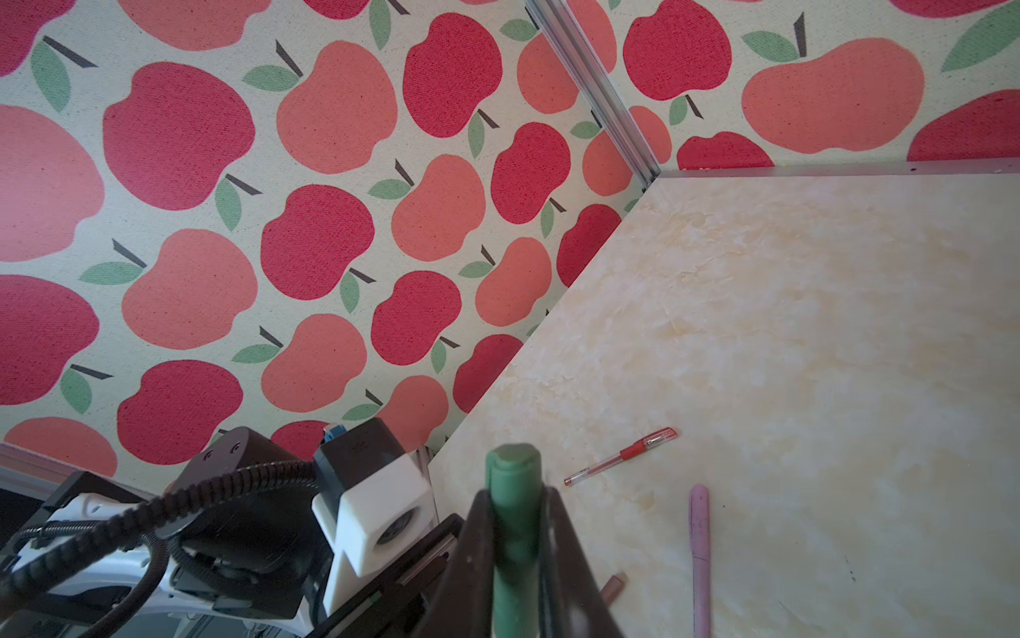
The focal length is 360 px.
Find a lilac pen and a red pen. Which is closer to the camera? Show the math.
Lilac pen: at (699, 557), depth ~ 31.1 cm
Red pen: at (620, 456), depth ~ 42.2 cm
Comparison: 31.1 < 42.2
Answer: lilac pen
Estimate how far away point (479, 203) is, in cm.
66.6
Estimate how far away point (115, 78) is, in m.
0.447
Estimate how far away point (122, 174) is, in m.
0.474
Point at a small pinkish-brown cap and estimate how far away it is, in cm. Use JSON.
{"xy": [614, 585], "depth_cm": 34.7}
